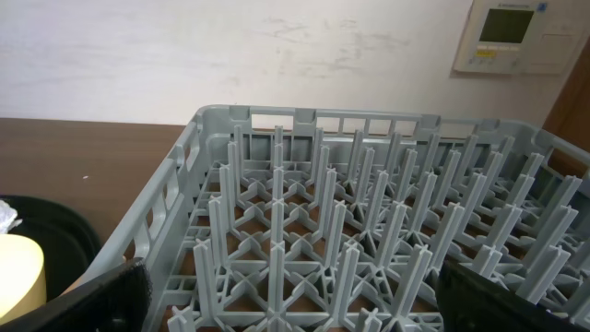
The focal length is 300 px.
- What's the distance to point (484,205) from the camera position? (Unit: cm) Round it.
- approx. 41 centimetres
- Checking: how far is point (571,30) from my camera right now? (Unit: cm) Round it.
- approx. 55 centimetres
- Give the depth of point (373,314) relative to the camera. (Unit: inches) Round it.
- approx. 9 inches
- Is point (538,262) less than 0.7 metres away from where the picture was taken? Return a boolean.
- true
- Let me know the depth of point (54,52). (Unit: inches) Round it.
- approx. 21 inches
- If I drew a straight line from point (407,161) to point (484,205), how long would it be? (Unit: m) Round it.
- approx. 0.14 metres
